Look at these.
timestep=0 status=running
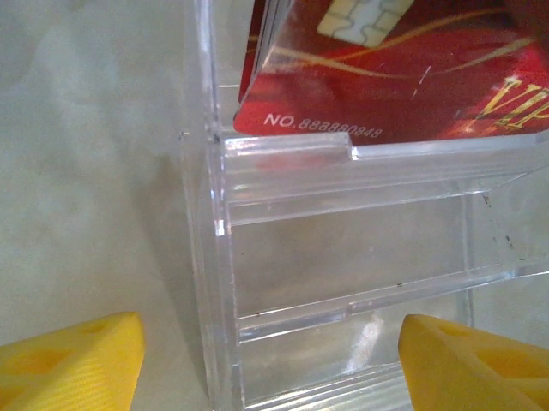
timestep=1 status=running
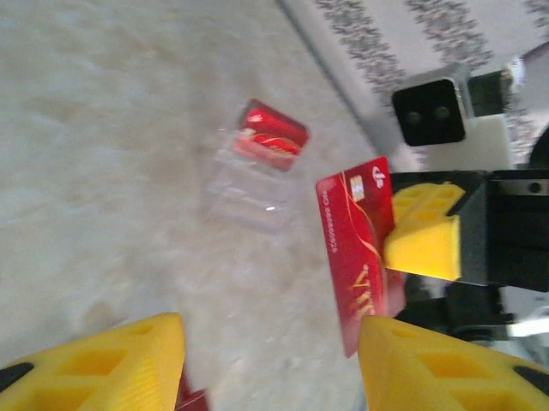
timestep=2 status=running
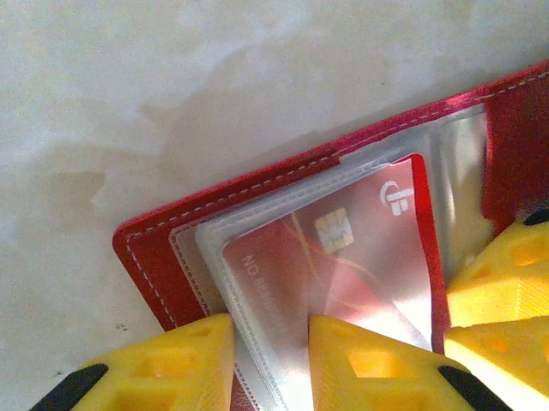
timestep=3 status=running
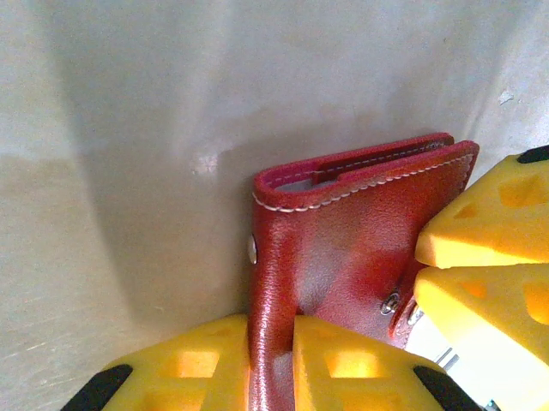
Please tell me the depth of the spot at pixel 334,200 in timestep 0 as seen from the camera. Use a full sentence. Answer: Looking through the camera, the spot at pixel 334,200 in timestep 0 is about 11.9 centimeters away.
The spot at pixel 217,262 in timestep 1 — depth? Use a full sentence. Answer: The spot at pixel 217,262 in timestep 1 sits 36.0 centimeters from the camera.
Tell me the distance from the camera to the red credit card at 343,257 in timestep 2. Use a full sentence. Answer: The camera depth at the red credit card at 343,257 in timestep 2 is 8.7 centimeters.
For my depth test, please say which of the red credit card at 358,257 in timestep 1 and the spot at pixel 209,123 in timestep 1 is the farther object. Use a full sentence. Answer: Of the two, the red credit card at 358,257 in timestep 1 and the spot at pixel 209,123 in timestep 1, the farther is the spot at pixel 209,123 in timestep 1.
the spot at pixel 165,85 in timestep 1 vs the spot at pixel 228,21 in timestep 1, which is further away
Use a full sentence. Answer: Between the spot at pixel 228,21 in timestep 1 and the spot at pixel 165,85 in timestep 1, the one that lies farther from the camera is the spot at pixel 228,21 in timestep 1.
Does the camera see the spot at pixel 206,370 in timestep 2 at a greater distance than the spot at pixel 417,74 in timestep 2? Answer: No
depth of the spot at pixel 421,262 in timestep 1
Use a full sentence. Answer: The spot at pixel 421,262 in timestep 1 sits 16.7 centimeters from the camera.
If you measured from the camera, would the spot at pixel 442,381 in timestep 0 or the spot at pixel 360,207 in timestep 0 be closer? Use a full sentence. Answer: Of the two, the spot at pixel 442,381 in timestep 0 and the spot at pixel 360,207 in timestep 0, the one nearest the camera is the spot at pixel 442,381 in timestep 0.
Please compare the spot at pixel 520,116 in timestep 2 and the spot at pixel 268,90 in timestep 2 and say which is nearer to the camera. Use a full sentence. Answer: Of the spot at pixel 520,116 in timestep 2 and the spot at pixel 268,90 in timestep 2, the shallower in depth is the spot at pixel 268,90 in timestep 2.
